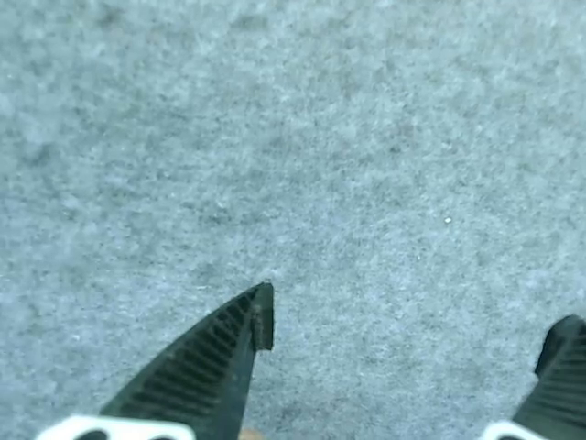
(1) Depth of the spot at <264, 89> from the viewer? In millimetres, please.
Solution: Close to 139 millimetres.
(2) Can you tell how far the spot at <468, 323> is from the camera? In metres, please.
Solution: 0.163 metres or so.
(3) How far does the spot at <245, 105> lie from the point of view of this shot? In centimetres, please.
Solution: About 13.9 centimetres from the camera.
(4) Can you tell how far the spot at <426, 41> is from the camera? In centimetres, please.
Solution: It's about 14.1 centimetres away.
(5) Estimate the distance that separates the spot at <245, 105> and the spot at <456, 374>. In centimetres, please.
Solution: Estimated: 13.1 centimetres.
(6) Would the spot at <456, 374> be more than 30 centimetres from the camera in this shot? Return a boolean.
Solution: False
